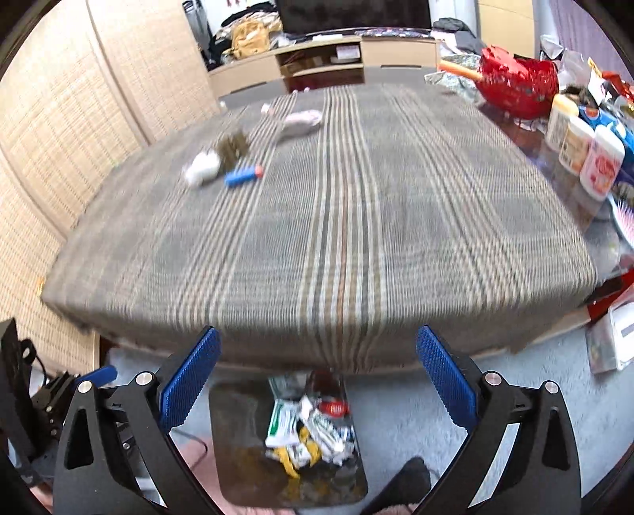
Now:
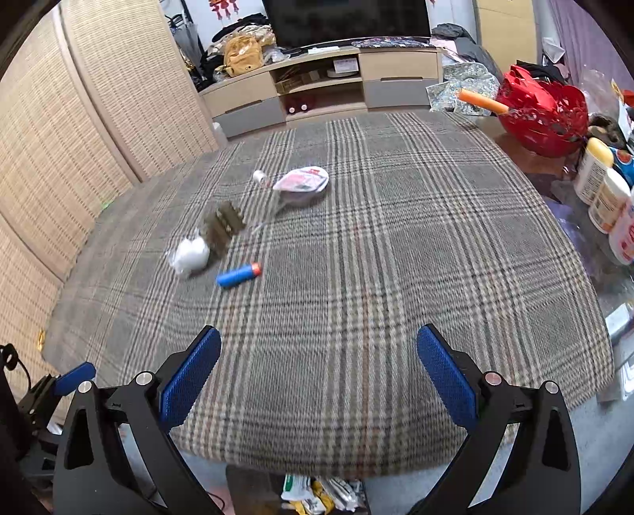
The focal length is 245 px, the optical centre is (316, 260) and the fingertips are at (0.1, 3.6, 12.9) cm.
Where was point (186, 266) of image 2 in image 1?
[199, 176]
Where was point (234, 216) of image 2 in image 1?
[243, 143]
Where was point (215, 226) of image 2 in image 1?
[227, 148]
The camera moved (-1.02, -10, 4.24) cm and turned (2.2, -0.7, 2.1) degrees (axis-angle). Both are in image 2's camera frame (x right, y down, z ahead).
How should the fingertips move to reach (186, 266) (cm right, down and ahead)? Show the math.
Match in image 1: (199, 176)
Lens distortion: too large to triangulate
Estimated depth ≈ 24.9 cm
Right of the camera ≈ -14.6 cm
Down from the camera ≈ 0.7 cm
Offset = (right, down, depth) - fingertips = (-14.6, 0.7, 24.9) - (0.1, 3.6, 12.9) = (-14.7, -2.9, 12.0) cm
Would closing now pinch that exact spot? no
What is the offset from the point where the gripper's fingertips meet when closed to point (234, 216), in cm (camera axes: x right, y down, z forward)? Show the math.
Match in image 1: (243, 143)
Lens distortion: too large to triangulate
Estimated depth ≈ 27.2 cm
Right of the camera ≈ -9.6 cm
Down from the camera ≈ -5.2 cm
Offset = (right, down, depth) - fingertips = (-9.6, -5.2, 27.2) - (0.1, 3.6, 12.9) = (-9.7, -8.8, 14.3) cm
Would closing now pinch that exact spot? no
